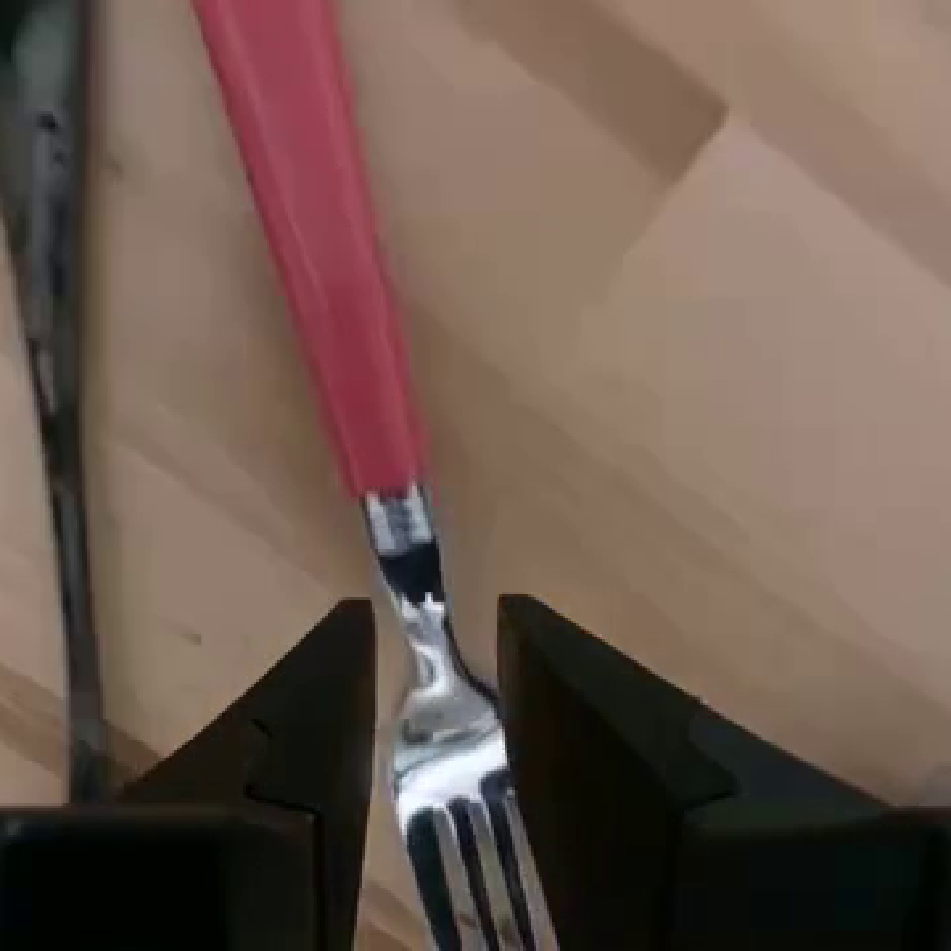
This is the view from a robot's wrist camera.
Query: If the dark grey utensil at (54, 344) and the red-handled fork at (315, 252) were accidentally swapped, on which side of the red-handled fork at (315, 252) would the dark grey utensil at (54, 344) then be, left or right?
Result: right
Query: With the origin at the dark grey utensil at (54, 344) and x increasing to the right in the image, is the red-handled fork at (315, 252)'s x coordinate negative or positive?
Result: positive
